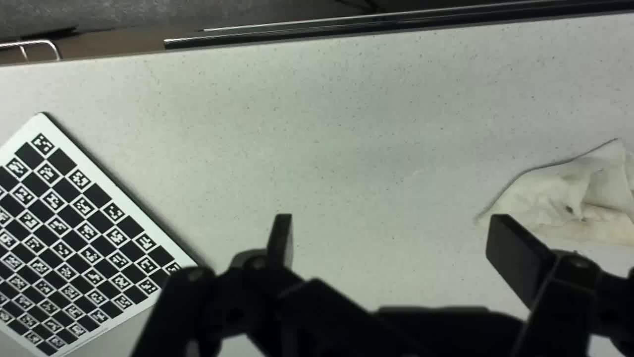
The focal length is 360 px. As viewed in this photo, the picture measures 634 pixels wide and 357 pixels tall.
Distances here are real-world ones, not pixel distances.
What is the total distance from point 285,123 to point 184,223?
22.3cm

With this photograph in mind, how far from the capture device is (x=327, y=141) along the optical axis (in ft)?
1.50

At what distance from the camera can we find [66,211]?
1.718 ft

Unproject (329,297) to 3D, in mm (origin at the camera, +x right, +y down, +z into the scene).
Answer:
(3, 30, 92)

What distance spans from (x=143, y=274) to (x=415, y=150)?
45.1 centimetres

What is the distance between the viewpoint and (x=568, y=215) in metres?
0.44

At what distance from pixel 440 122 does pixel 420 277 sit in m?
0.25

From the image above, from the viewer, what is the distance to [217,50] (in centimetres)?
41.6

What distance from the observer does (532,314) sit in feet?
0.28

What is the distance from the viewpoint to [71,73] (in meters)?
0.44

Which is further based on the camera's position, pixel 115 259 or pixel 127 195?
pixel 115 259

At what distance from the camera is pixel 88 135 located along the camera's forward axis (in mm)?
474

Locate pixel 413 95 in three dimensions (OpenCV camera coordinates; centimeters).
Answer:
(11.1, -9.8, 42.5)

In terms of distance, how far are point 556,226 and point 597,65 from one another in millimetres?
210

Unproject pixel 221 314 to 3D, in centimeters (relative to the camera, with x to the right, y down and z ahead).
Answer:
(-3.0, 4.2, 11.2)

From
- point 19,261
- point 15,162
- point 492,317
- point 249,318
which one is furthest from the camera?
point 19,261

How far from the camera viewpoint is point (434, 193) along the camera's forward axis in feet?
1.59

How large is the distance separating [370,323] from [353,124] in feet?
1.24

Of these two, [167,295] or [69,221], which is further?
[69,221]

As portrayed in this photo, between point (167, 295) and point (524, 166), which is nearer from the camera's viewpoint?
point (167, 295)

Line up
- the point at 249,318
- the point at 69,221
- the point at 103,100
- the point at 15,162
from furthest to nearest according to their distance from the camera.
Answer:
the point at 69,221, the point at 15,162, the point at 103,100, the point at 249,318

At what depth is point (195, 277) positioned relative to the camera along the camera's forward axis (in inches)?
4.15

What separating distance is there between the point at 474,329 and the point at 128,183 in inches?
20.33
